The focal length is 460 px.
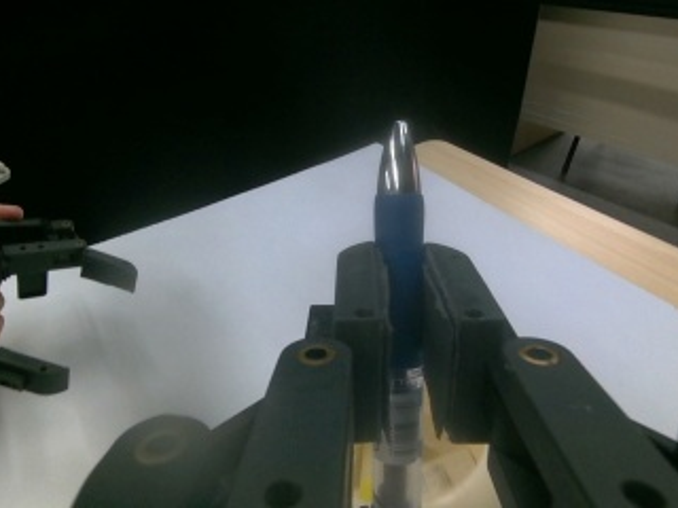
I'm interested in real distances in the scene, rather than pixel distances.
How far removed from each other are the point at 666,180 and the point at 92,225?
1.870 metres

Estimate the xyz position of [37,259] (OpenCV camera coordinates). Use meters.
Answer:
(-0.201, 0.003, 0.313)

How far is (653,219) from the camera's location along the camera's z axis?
4.904ft

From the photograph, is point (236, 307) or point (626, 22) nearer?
point (236, 307)

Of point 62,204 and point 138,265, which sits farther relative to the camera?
point 62,204

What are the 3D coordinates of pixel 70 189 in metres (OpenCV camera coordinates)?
(-0.476, -0.115, 0.835)

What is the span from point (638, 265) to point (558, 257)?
0.272ft

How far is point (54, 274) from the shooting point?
0.465 m

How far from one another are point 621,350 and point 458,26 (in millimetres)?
1082

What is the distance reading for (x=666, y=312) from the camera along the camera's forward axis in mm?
331

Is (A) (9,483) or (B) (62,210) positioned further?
(B) (62,210)

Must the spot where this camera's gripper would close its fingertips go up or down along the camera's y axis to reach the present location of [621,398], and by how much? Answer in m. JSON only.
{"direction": "down", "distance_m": 0.085}

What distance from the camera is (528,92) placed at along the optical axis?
1582 mm

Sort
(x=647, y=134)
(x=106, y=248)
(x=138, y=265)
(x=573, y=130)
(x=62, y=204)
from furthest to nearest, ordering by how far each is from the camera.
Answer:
(x=573, y=130) → (x=647, y=134) → (x=62, y=204) → (x=106, y=248) → (x=138, y=265)

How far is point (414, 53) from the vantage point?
3.675ft

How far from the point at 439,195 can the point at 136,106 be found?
24.10 inches

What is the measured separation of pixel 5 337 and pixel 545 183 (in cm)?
178.1

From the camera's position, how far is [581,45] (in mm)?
1360

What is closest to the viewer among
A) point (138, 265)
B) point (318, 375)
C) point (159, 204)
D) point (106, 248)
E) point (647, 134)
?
point (318, 375)

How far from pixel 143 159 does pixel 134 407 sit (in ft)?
2.173

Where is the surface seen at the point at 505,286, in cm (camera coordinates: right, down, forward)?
(13.7, 2.7, 37.3)

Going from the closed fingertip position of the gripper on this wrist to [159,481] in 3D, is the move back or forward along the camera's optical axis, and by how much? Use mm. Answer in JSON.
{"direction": "back", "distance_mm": 62}

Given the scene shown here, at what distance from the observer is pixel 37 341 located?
15.35 inches

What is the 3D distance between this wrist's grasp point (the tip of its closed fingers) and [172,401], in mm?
265

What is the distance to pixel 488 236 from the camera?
427 millimetres

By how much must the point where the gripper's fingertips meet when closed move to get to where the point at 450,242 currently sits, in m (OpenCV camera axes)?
(0.091, -0.017, 0.315)

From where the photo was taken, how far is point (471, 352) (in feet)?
0.236
